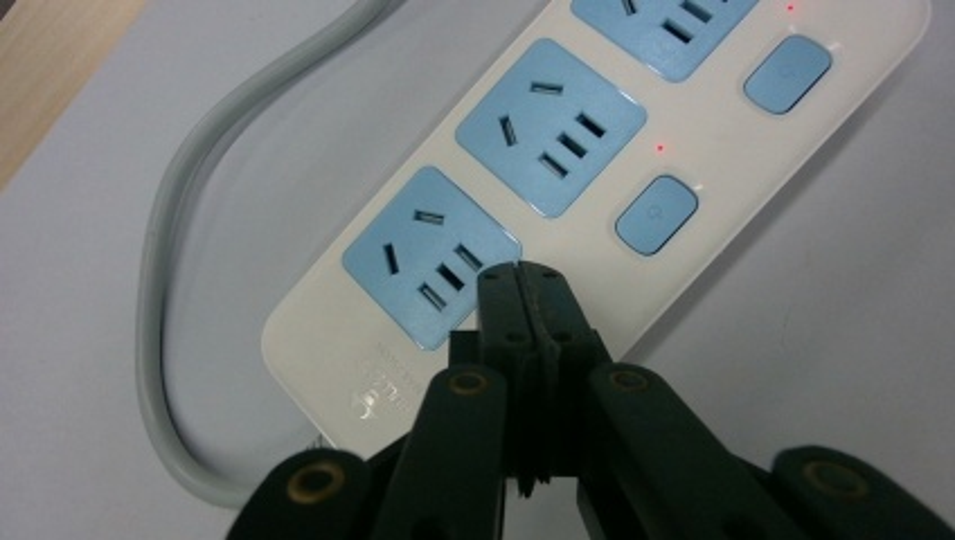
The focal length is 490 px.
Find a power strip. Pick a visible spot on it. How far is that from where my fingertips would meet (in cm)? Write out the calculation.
Where the fingertips would meet: pixel (519, 302), depth ≈ 11.4 cm
Power strip: pixel (654, 106), depth ≈ 11.2 cm
Forward = object depth − fingertip depth = 11.2 − 11.4 = -0.2 cm
Right of the fingertips ≈ 3.1 cm
Down from the fingertips ≈ -4.5 cm
Distance = √(forward² + right² + down²) = √((-0.2)² + 3.1² + (-4.5)²) = 5.5 cm
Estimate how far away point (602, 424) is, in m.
0.066
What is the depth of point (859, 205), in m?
0.128
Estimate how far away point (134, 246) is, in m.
0.175
